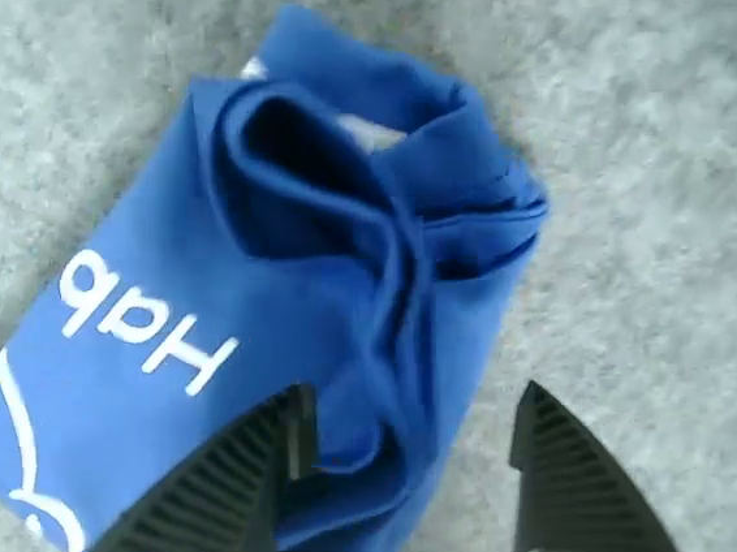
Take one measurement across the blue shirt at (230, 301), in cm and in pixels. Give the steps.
Actual size ≈ 10.7 cm
Opposite edges: (89, 236), (465, 411)
Size in the image = √((465 − 89)² + (411 − 236)²) = 415 px
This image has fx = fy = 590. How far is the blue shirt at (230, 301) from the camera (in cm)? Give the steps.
Distance from the camera = focal length × actual size / size in the image = 590 × 10.7 / 415 = 15.2 cm
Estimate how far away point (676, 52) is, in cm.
14.9
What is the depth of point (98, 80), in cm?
15.2
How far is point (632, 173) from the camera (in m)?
0.158
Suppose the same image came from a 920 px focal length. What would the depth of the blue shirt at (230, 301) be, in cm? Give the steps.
Distance from the camera = focal length × actual size / size in the image = 920 × 10.7 / 415 = 23.7 cm
